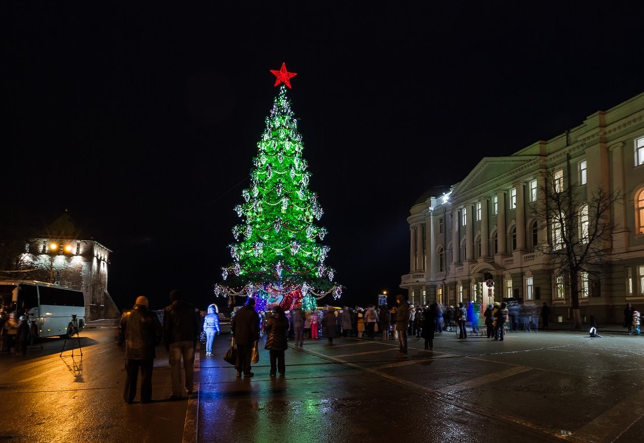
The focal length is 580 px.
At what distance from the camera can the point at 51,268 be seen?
140 feet

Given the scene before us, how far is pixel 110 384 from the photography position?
38.3 ft

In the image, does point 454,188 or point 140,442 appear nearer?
point 140,442

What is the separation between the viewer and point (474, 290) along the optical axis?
184ft

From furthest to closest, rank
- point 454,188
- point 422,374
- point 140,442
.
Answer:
point 454,188, point 422,374, point 140,442

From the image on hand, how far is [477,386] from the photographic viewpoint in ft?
34.6

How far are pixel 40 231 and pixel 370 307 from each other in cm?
4814

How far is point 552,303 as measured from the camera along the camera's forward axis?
44.9m

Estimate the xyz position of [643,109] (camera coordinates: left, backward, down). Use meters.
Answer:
(-20.18, -36.66, -7.01)

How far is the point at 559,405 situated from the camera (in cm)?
867

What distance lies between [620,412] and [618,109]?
3636 cm

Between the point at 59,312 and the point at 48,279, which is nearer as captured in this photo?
the point at 59,312

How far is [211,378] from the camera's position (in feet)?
40.2

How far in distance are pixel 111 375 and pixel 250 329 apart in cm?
372

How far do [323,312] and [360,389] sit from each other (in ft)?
62.1

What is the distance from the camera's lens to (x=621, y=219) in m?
38.3

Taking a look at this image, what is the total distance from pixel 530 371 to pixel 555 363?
178 centimetres

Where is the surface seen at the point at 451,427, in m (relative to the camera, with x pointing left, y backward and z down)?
(-1.62, -7.32, 2.58)

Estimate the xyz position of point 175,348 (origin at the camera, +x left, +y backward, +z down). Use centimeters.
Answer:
(240, -959, 208)

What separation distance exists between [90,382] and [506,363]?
31.3ft

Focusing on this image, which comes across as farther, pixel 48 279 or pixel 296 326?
pixel 48 279

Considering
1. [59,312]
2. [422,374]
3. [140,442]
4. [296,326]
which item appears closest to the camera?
[140,442]

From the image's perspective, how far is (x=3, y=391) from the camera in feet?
35.9
